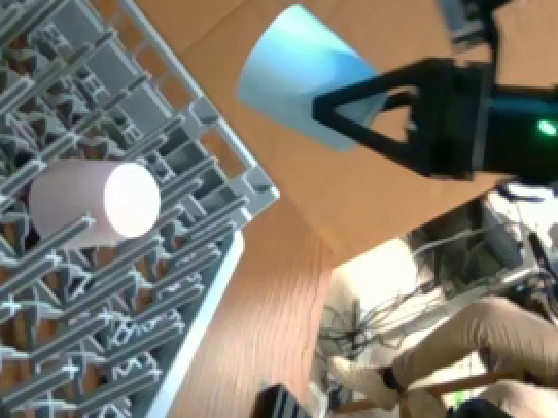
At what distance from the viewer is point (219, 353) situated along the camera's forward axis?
68.8 centimetres

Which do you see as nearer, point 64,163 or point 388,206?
point 64,163

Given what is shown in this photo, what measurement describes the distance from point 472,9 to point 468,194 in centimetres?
56.2

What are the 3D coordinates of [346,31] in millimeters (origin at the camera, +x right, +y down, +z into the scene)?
(86, -227, 862)

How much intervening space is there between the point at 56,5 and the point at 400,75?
410 millimetres

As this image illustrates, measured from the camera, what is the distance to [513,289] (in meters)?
2.313

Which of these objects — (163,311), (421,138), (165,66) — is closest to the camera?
(421,138)

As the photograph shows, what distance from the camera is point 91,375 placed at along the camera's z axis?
522mm

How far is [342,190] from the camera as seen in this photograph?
98.1 cm

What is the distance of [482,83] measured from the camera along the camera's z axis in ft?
1.261

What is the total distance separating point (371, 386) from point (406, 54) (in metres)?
1.802

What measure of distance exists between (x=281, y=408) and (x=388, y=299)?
264.6cm

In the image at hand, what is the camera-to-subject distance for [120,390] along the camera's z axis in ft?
1.568

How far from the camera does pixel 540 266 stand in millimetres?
2284

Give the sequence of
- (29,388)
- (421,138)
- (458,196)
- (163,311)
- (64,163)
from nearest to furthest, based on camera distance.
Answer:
(421,138) < (29,388) < (64,163) < (163,311) < (458,196)

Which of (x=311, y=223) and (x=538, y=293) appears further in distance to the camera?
(x=538, y=293)

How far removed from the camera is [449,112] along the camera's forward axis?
38.6 cm

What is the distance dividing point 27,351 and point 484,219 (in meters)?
2.915

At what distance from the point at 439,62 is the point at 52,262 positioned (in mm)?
276

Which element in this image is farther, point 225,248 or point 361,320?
point 361,320

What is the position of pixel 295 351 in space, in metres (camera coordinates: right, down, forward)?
(0.019, 0.172, 0.817)

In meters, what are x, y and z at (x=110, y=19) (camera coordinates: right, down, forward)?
(-0.174, -0.195, 0.674)

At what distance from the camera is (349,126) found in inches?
16.02
